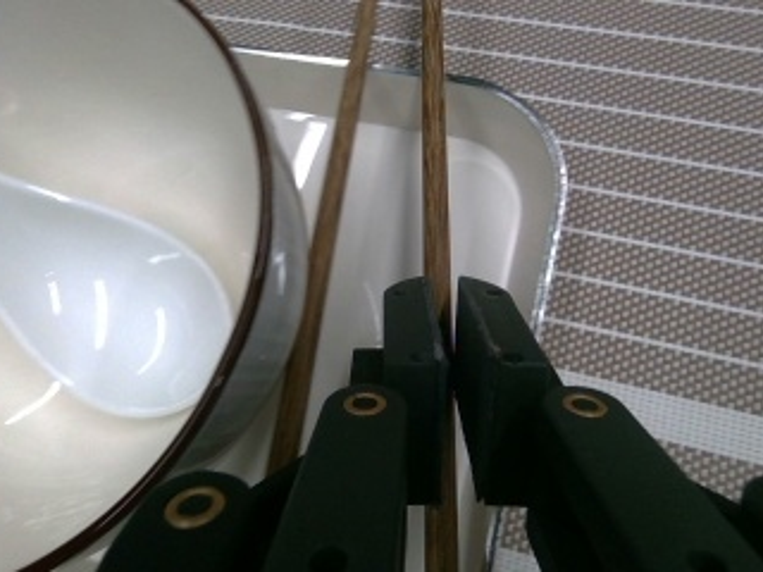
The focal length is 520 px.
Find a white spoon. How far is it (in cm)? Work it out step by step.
Pixel: (106, 296)
Endpoints: (17, 337), (73, 197)
Size in the image = sqrt((73 - 17)^2 + (337 - 197)^2) = 151 px
Actual size ≈ 3.5 cm
Distance = focal length * actual size / size in the image = 520 * 3.5 / 151 = 12.1 cm
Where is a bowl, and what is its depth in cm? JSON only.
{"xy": [82, 98], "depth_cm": 11.7}
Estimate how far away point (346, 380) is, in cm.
13.8
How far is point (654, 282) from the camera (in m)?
0.14
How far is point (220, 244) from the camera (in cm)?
13.6
